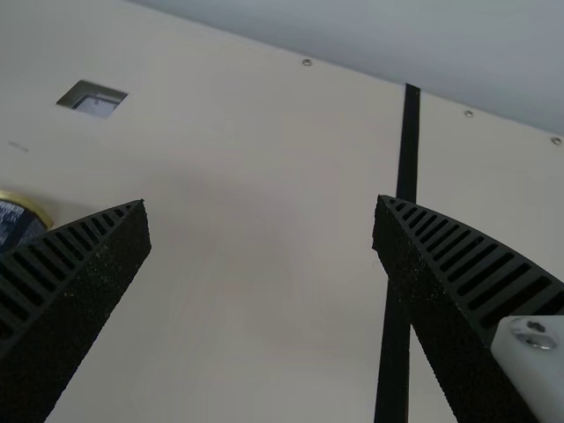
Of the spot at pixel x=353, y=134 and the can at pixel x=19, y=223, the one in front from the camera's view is the can at pixel x=19, y=223.
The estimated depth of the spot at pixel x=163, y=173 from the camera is 36.1 cm.
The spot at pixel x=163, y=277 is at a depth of 30.0 cm.
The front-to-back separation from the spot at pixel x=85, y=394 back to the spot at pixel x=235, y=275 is 6.8 cm.
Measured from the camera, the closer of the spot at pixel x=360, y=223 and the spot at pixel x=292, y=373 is the spot at pixel x=292, y=373.
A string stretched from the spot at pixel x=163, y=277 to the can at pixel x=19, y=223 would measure 11.4 cm.
